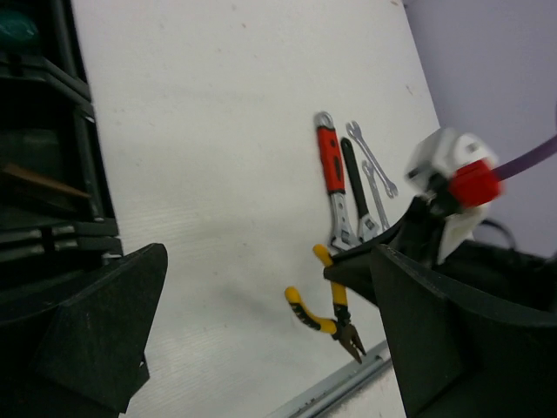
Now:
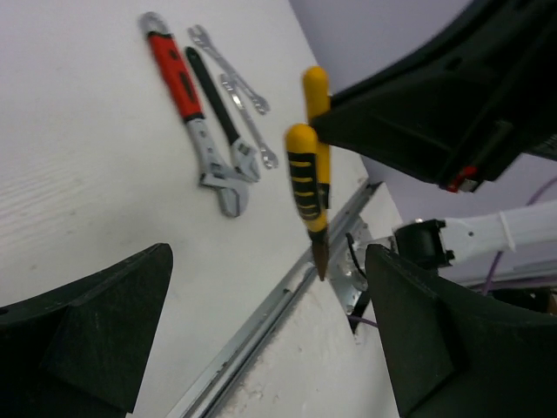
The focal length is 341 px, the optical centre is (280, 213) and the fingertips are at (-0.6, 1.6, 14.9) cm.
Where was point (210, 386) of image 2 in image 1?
[298, 412]
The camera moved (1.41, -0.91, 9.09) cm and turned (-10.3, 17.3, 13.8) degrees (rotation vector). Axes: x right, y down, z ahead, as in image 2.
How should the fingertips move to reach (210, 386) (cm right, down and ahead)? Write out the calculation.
Same point in image 1: (298, 412)
Lens distortion: small
With the camera's turn undone = (298, 412) rotated by (10.3, -17.3, -13.8) degrees = (234, 341)
Shift in y = 341 - 386 = -45 px
Pixels from centre = 341 - 213 = 128 px
Depth = (focal length * move down - pixels from centre * move ahead) / shift = (341 * (-0.91) - 128 * 9.09) / (-45) = (-310.31 - 1163.52) / (-45) = -1473.83 / (-45) = 32.8 cm
Right of the camera: about -6.9 cm
Down from the camera: about 16.8 cm
From the fingertips = (right, down, depth) - fingertips = (-6.9, 16.8, 32.8) - (-0.6, 1.6, 14.9) = (-6.3, 15.2, 17.9) cm
Is that point where the fingertips would close? no
